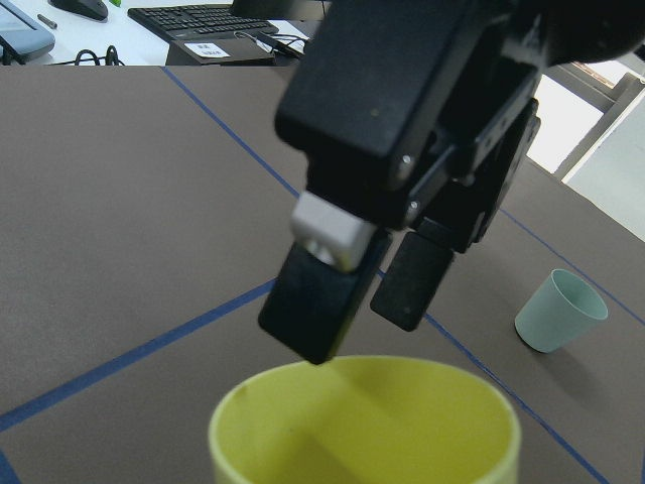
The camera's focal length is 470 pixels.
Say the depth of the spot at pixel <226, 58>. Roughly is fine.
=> 35 in
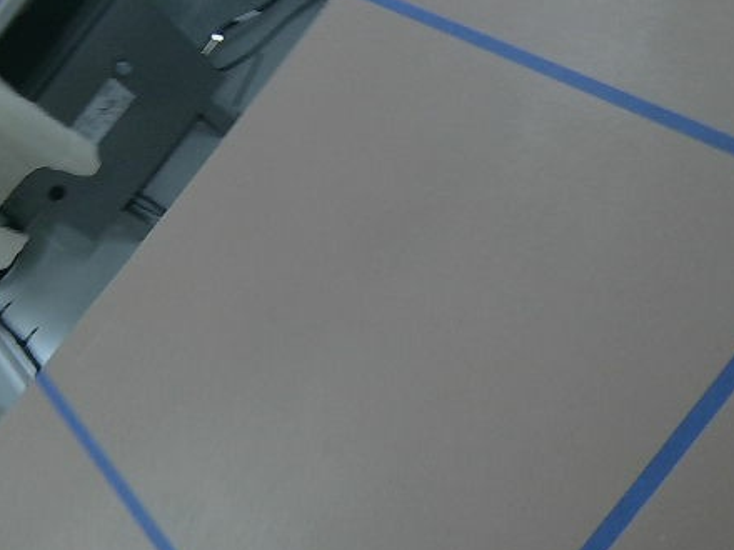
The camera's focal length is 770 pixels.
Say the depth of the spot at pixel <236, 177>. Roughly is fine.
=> 23 in
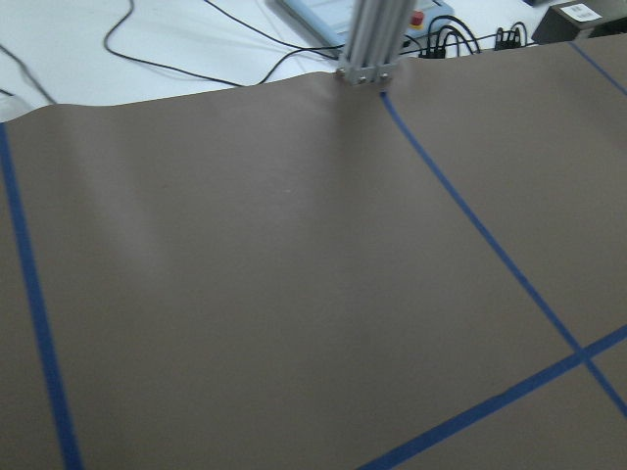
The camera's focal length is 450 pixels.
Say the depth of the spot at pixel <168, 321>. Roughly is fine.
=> 14 in
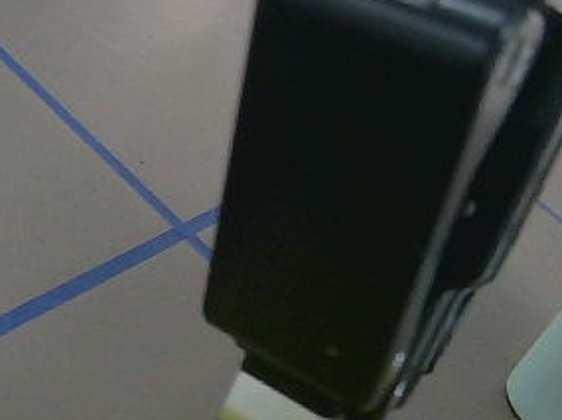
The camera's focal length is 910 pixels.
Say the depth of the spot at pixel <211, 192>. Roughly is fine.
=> 24 in
